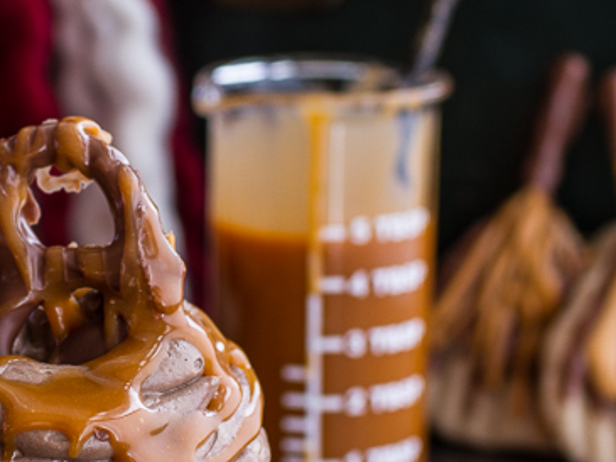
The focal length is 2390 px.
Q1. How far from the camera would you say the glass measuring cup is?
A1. approx. 43.9 cm

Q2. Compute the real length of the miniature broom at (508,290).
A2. approx. 8.3 cm

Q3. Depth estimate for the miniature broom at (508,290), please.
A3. approx. 49.4 cm

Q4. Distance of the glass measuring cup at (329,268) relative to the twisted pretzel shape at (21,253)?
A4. approx. 10.5 cm

